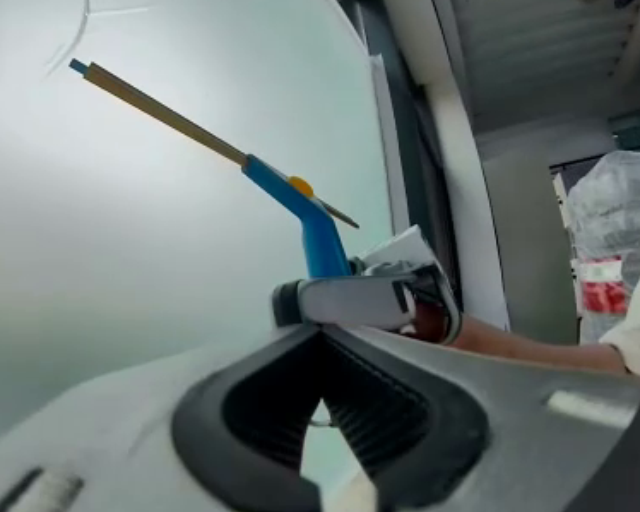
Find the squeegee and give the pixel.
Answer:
(310, 230)

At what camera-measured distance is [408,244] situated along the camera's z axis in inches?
8.64

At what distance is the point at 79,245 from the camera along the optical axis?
153mm

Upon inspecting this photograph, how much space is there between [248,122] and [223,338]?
26.4cm

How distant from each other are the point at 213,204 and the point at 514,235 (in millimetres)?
1624

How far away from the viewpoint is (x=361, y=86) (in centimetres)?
69.2

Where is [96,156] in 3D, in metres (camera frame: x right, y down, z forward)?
(-0.181, -0.071, 0.157)

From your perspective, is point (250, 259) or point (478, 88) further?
point (478, 88)

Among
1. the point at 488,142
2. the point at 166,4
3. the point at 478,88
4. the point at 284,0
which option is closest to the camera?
the point at 166,4

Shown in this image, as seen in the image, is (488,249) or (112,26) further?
(488,249)

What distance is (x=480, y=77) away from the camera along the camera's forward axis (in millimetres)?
1717

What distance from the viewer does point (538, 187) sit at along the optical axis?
1199mm

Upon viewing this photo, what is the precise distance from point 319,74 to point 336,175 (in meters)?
0.235

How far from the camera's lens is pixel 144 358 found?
19.5 cm

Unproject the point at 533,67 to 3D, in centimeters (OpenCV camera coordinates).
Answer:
(194.7, -154.9, 150.5)

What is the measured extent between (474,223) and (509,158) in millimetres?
455

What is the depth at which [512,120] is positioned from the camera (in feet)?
7.171

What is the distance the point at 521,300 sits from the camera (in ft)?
4.222
